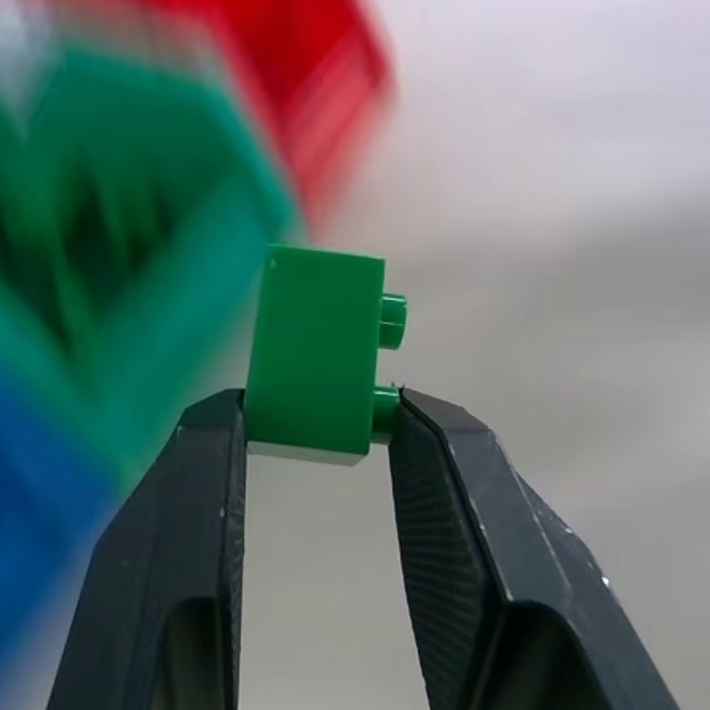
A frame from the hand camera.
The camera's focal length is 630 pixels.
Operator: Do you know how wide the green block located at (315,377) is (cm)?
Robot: 1.8
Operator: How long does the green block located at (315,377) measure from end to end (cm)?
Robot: 3.2
